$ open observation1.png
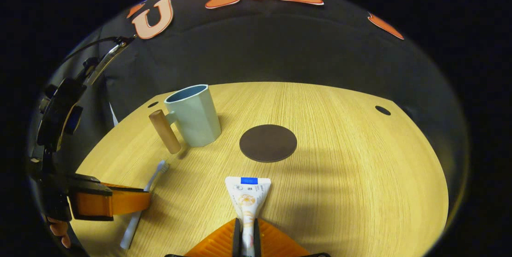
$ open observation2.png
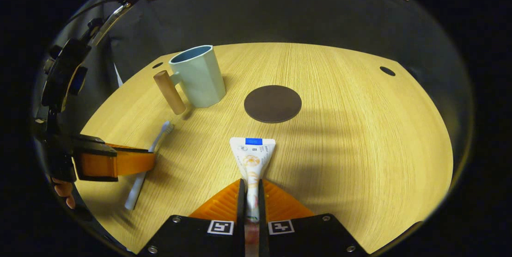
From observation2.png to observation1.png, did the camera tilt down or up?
up
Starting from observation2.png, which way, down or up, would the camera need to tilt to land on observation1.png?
up
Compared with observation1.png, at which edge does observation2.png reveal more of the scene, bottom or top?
bottom
